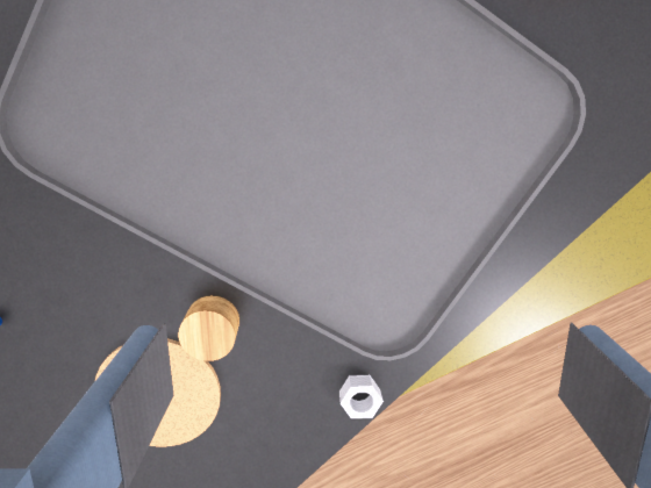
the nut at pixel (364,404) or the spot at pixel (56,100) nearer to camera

The spot at pixel (56,100)

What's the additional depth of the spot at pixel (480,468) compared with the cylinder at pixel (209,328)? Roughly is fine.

86 centimetres

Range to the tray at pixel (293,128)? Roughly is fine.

29 centimetres

